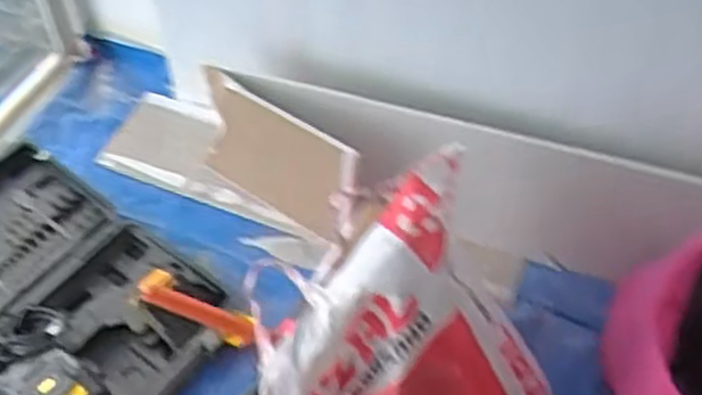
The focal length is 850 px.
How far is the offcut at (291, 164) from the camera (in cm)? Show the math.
Edge pixels: (205, 76), (358, 168)
True size ~ 27.5 cm
Apparent size = sqrt((358 - 205)**2 + (168 - 76)**2) = 179 px
Distance from the camera = focal length * true size / apparent size = 850 * 27.5 / 179 = 130.6 cm
